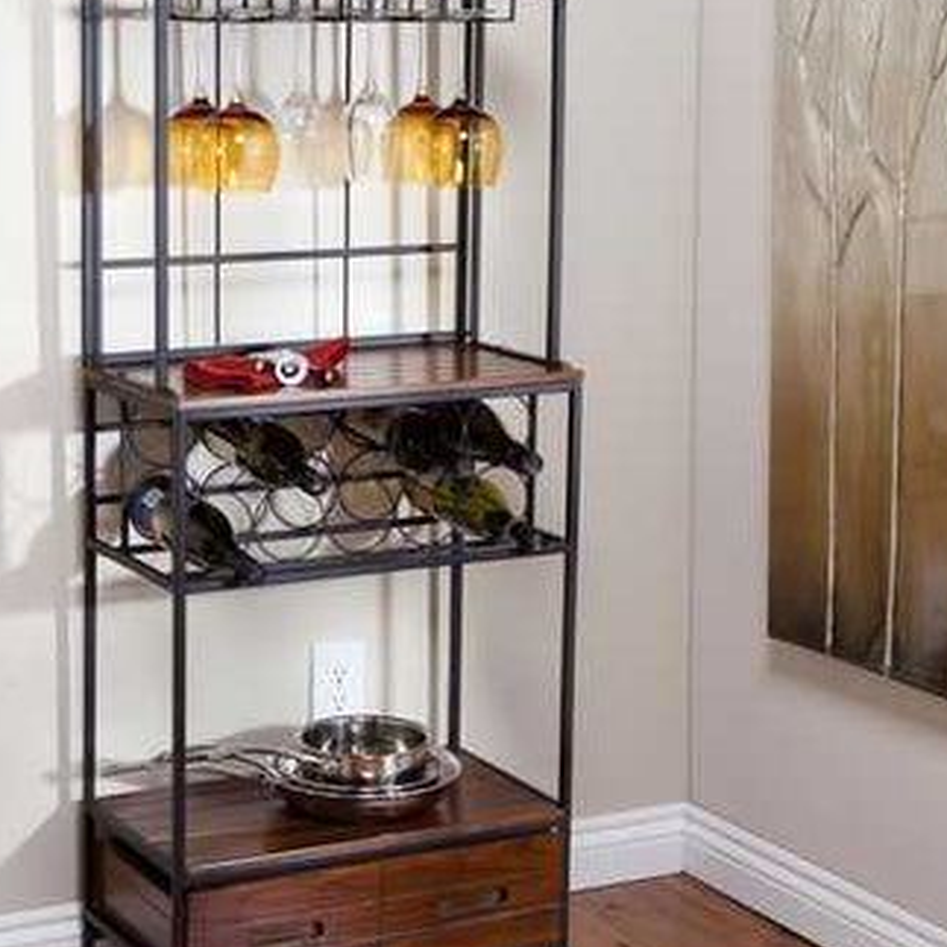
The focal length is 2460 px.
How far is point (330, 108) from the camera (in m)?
3.391
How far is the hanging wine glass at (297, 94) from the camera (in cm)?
340.2
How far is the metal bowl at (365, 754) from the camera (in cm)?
343.8
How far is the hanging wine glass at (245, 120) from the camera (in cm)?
324.2
